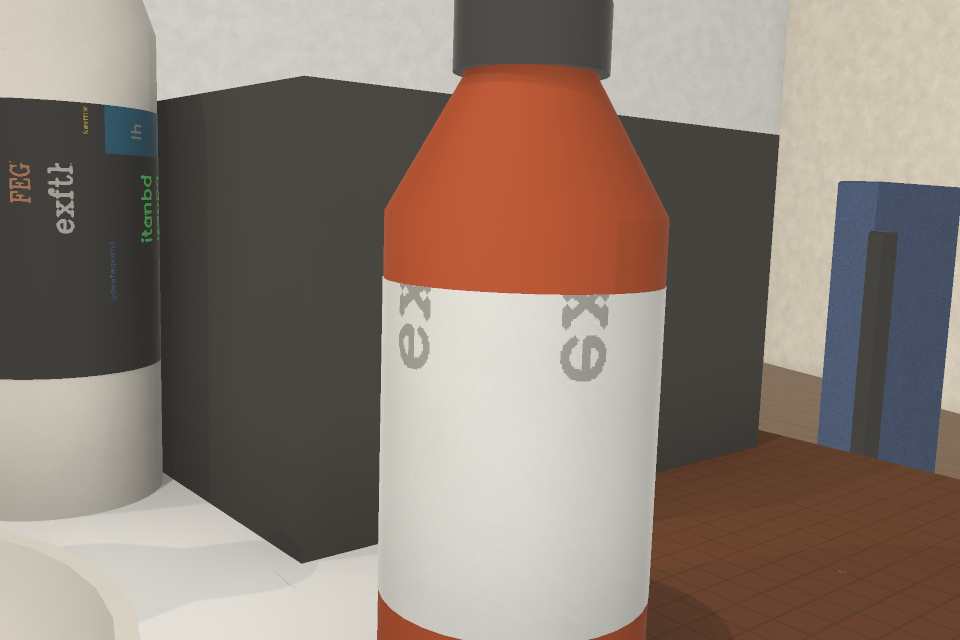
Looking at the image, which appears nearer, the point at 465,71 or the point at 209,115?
the point at 465,71

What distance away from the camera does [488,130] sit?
15.7cm

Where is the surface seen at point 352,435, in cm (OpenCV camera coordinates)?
(-3.3, 3.0, 23.5)

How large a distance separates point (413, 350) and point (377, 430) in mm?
83

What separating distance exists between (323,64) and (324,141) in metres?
3.666

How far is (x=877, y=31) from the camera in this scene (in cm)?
401.3

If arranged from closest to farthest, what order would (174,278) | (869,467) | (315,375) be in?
(315,375), (174,278), (869,467)

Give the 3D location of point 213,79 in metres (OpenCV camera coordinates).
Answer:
(-1.039, -0.937, 3.543)

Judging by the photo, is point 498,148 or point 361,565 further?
point 361,565

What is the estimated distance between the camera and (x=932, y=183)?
3.765 m

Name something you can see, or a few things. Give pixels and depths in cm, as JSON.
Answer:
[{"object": "bottle", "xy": [521, 346], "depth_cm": 15.2}]

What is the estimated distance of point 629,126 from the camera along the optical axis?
0.288 metres

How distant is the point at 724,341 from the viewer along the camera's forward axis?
0.334 m

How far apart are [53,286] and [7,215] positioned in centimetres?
2.2

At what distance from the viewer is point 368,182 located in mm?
229

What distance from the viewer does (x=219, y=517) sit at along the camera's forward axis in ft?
0.854

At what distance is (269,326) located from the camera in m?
0.235

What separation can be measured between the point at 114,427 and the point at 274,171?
0.305 feet
